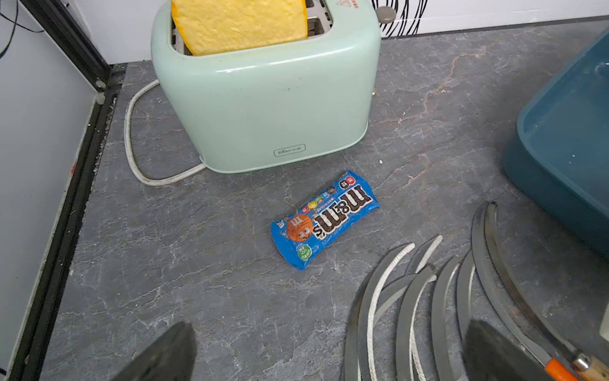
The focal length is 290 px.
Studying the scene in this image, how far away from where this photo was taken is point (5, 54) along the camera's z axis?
382 millimetres

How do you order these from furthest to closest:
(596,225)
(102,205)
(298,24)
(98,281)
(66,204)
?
(66,204), (102,205), (98,281), (596,225), (298,24)

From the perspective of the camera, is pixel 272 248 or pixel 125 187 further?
pixel 125 187

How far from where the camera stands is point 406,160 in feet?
1.273

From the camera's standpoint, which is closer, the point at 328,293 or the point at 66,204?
the point at 328,293

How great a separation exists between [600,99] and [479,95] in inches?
7.12

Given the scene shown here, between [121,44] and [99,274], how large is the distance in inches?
14.33

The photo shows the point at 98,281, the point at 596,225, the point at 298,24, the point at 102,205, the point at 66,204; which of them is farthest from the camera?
the point at 66,204

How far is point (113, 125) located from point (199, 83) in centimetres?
25.7

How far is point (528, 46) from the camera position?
47.1 centimetres

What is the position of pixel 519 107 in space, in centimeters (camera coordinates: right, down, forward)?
(32.9, -11.9, 41.5)

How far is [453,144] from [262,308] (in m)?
0.316

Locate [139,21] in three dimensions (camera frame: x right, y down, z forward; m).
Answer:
(-0.265, -0.258, 0.479)

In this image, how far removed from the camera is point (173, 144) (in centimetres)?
42.1

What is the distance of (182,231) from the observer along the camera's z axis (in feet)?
1.199

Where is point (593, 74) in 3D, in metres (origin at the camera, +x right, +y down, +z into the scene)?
(0.465, -0.175, 0.421)

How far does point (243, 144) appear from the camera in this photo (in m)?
0.330

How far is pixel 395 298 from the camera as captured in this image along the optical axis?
31.6cm

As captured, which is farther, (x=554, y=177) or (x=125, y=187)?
(x=125, y=187)

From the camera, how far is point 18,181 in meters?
0.388

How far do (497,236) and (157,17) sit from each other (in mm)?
427

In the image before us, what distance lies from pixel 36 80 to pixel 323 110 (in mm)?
405

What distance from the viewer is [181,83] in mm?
259
